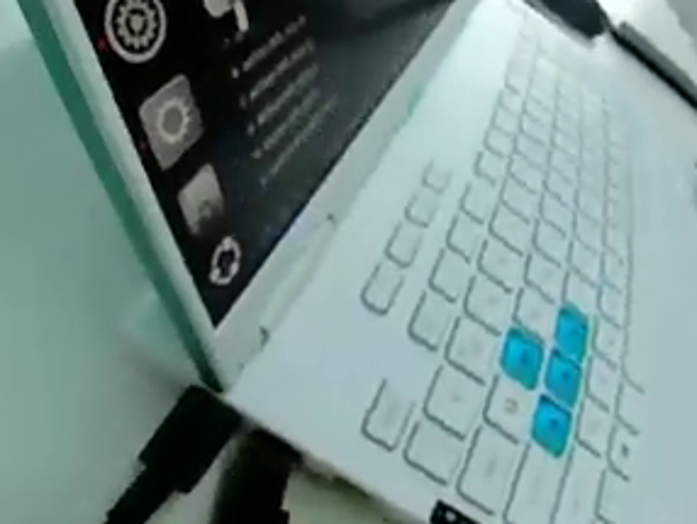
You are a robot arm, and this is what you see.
the depth at point [74, 332]?
[a] 2.3 inches
[b] 5.0 inches
=> b
What distance is point [561, 76] from the camera at?
[a] 11.1 inches
[b] 5.3 inches
=> a
Depth reading at point [74, 113]?
[a] 2.4 inches
[b] 1.4 inches
=> a
From where this photo was taken, how far away is point [554, 88]?
[a] 10.5 inches
[b] 16.3 inches
=> a
How far does the camera sit from point [622, 269]?
[a] 36.2 inches
[b] 17.1 inches
[c] 8.1 inches
=> c
